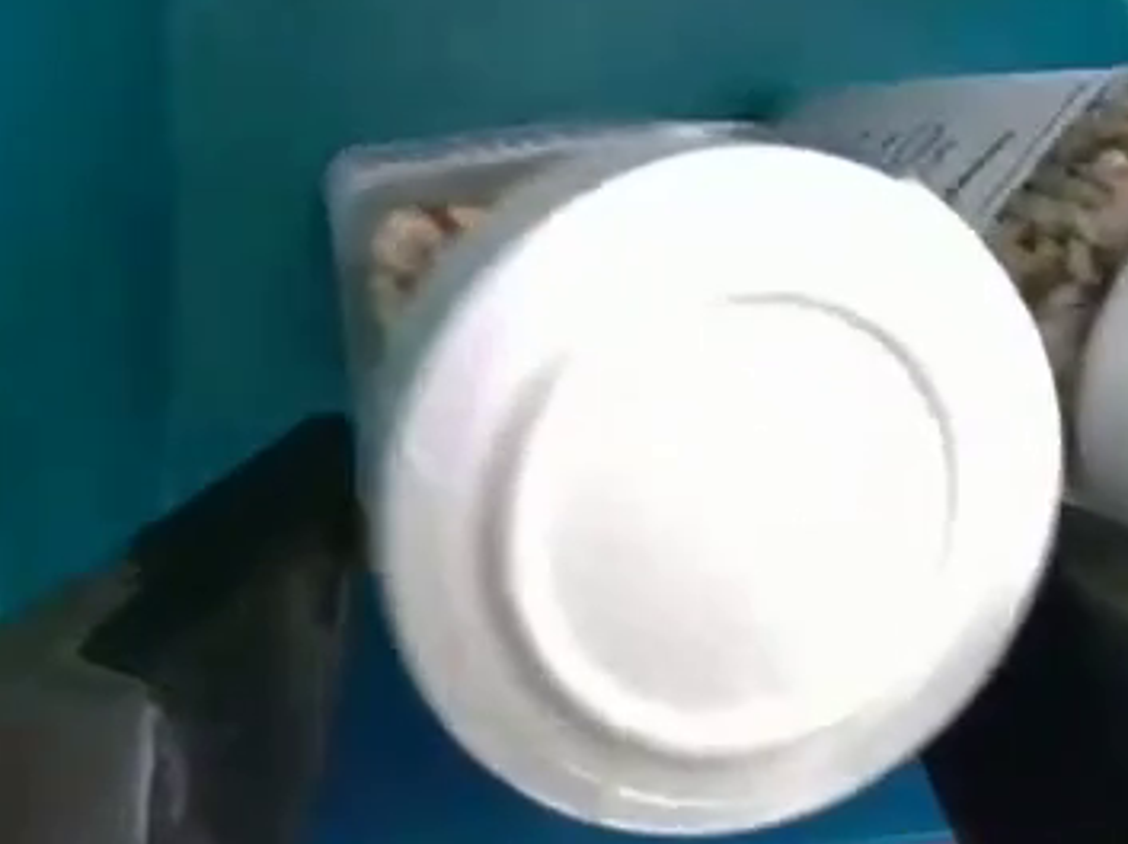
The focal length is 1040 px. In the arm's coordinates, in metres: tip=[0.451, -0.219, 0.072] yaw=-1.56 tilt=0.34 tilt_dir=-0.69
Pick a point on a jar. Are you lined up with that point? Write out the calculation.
Jar: at (710, 474)
Going straight down, the gripper lands at: (611, 461)
Gap right in the image ≈ -0.009 m (as if seen from straight overhead; perspective puts the point's pixel right of the landing spot)
Gap up in the image ≈ 0.012 m
Image right, in the arm's axes = (cos(yaw), sin(yaw)) = (cos(-1.56), sin(-1.56)) = (0.011, -1.000)
Image up, in the arm's axes = (-sin(yaw), cos(yaw)) = (1.000, 0.011)
Move = gap right × image right + gap up × image up = -0.009 × (0.011, -1.000) + 0.012 × (1.000, 0.011) = (0.012, 0.009) m
New position = tip + move = (0.451, -0.219) + (0.012, 0.009) = (0.463, -0.210) m
Length of the move = √(0.012² + 0.009²) = 0.015 m
Lined up (within 0.02 m)? 0.015 < 0.02, so yes
